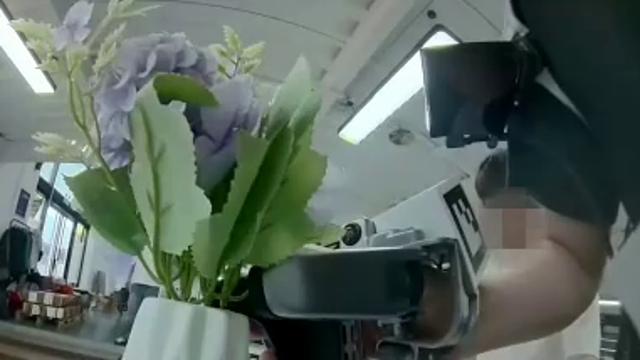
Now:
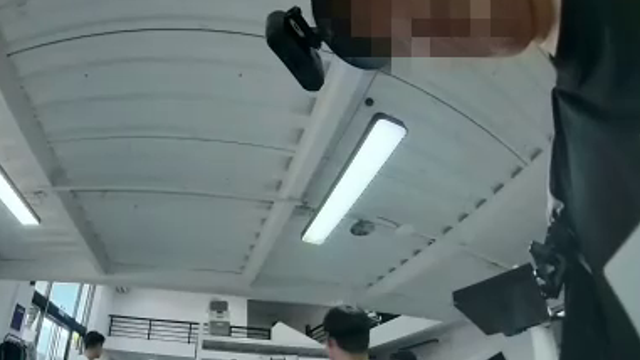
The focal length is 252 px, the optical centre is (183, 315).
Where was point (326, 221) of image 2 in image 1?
[366, 121]
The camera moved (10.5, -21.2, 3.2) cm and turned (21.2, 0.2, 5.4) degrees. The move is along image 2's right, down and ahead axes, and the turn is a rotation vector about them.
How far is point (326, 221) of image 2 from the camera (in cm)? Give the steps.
Same point in image 1: (366, 121)
Lens distortion: too large to triangulate
Depth by eye: about 168.1 cm
